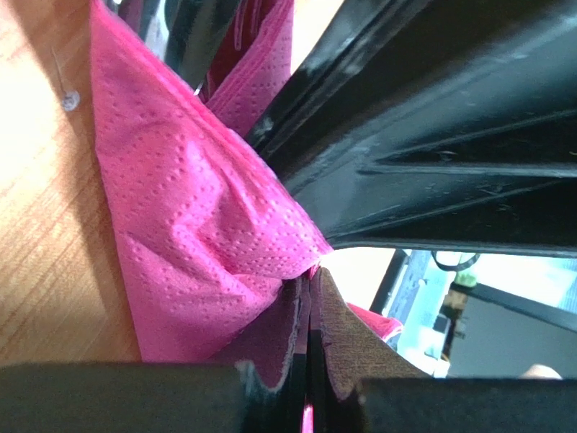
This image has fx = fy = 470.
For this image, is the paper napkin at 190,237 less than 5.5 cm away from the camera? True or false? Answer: false
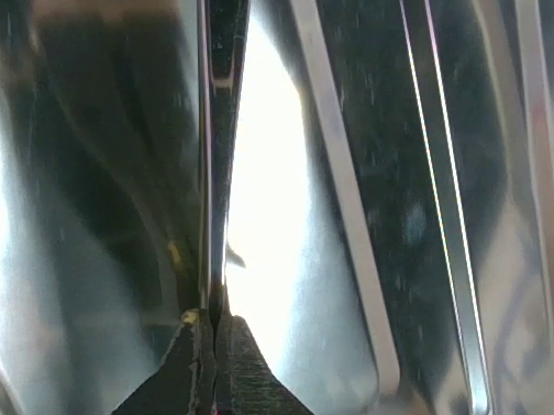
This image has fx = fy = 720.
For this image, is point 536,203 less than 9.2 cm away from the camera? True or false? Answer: false
